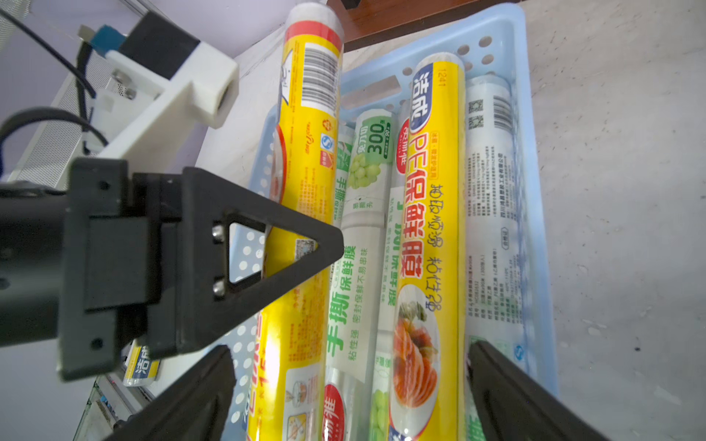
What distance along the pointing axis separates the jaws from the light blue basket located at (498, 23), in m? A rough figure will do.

Roughly 0.14 metres.

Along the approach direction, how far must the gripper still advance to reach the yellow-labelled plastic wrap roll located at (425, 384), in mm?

Roughly 14 millimetres.

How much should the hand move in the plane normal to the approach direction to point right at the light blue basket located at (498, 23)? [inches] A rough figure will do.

Right by 4 inches, up by 5 inches.

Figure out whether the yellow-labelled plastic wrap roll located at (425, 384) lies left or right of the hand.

Right.

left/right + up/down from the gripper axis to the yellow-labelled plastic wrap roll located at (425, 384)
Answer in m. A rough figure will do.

Right by 0.04 metres, down by 0.04 metres.

